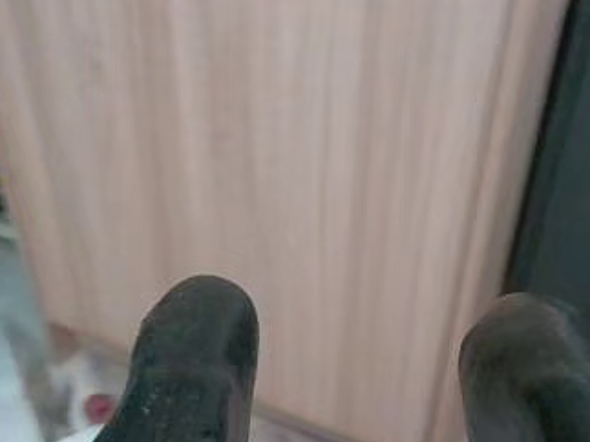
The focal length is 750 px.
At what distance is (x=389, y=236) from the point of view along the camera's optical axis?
2.145 feet

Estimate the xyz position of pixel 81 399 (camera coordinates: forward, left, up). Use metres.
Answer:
(0.952, 0.282, -0.236)

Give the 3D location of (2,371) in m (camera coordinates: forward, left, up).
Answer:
(0.992, 0.399, -0.207)

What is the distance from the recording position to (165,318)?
93 millimetres

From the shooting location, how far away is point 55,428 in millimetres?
908

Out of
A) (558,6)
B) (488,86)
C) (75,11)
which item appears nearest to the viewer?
(488,86)

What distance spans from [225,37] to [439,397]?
0.390 meters

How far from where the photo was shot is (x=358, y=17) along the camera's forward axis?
57.5 cm

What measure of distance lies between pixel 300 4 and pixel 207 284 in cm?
51.9

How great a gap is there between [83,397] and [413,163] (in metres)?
0.579

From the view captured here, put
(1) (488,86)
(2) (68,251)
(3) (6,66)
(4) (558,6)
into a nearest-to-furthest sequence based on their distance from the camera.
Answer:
(1) (488,86)
(4) (558,6)
(3) (6,66)
(2) (68,251)

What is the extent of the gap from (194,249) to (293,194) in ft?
0.492

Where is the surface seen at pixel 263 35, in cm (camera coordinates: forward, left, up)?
(62.1, 2.6, 14.8)

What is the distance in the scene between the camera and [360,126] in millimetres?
618

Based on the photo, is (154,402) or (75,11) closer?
(154,402)

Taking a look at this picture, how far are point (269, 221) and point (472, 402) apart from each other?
615mm

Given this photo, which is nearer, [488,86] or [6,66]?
[488,86]

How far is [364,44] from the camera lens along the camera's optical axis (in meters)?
0.583

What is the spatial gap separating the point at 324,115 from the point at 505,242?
230 millimetres

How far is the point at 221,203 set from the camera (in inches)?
28.72

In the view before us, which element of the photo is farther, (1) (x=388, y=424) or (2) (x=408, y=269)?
(1) (x=388, y=424)

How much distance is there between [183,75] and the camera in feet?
2.222

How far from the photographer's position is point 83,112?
29.78 inches
